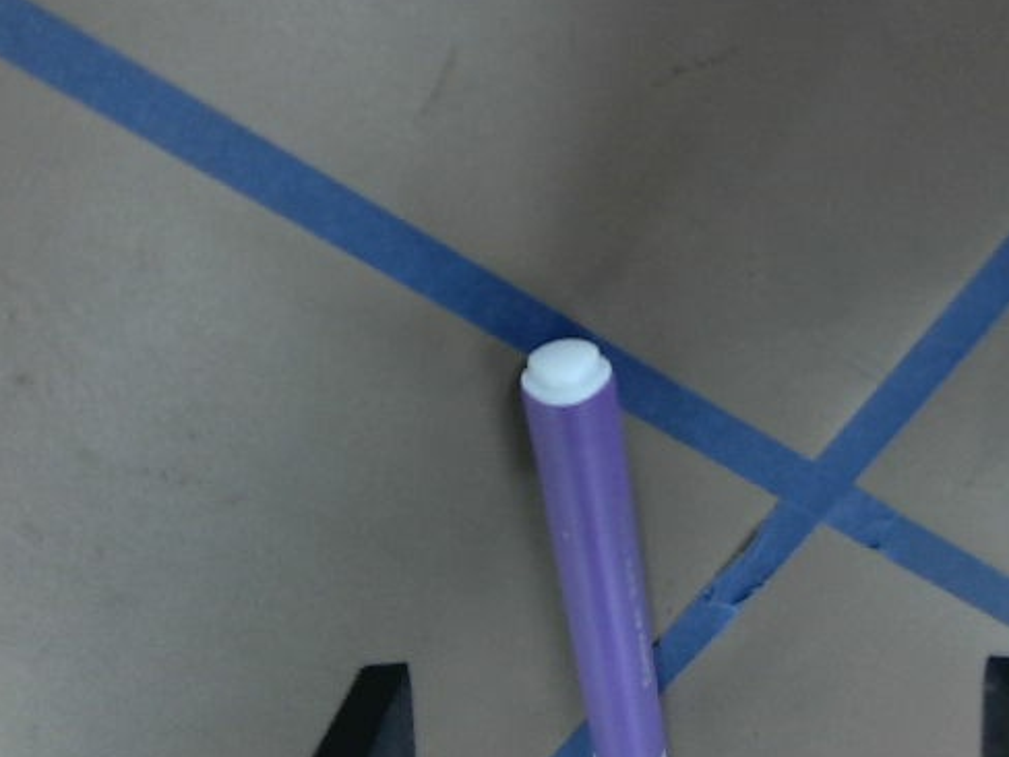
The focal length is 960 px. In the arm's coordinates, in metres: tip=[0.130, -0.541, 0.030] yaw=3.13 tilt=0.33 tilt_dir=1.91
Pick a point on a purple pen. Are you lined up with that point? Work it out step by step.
Purple pen: pixel (567, 385)
Where the gripper would land: (659, 555)
Gap right in the picture ≈ -0.017 m
Gap up in the picture ≈ 0.046 m
Picture right, in the arm's axes = (cos(yaw), sin(yaw)) = (cos(3.13), sin(3.13)) = (-1.000, 0.012)
Picture up, in the arm's axes = (-sin(yaw), cos(yaw)) = (-0.012, -1.000)
Move = gap right × picture right + gap up × picture up = -0.017 × (-1.000, 0.012) + 0.046 × (-0.012, -1.000) = (0.016, -0.046) m
New position = tip + move = (0.130, -0.541) + (0.016, -0.046) = (0.146, -0.587) m
Length of the move = √(0.016² + (-0.046)²) = 0.049 m
Lined up (within 0.02 m)? 0.049 ≥ 0.02, so no
